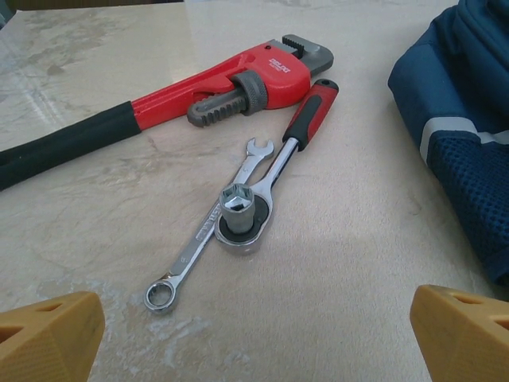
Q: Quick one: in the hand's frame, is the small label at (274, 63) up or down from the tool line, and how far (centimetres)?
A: Shift 5.5 cm up.
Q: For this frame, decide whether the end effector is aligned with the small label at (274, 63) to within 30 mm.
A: No
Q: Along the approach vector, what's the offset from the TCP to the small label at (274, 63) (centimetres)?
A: Around 18.3 cm to go.
